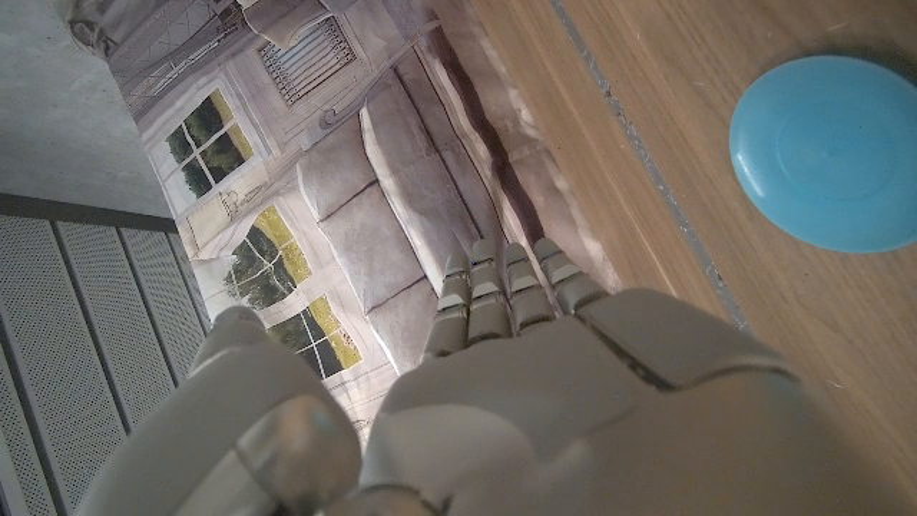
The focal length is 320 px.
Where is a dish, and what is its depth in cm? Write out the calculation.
Pixel: (830, 151)
Opposite edges: (823, 56), (823, 247)
Span in pixels = 247 - 56 = 191 px
True span ≈ 9.6 cm
Depth = focal length · true span / span in pixels = 320 · 9.6 / 191 = 16.1 cm
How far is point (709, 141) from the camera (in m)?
0.24
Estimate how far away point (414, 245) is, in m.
0.58
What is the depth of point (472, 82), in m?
0.61
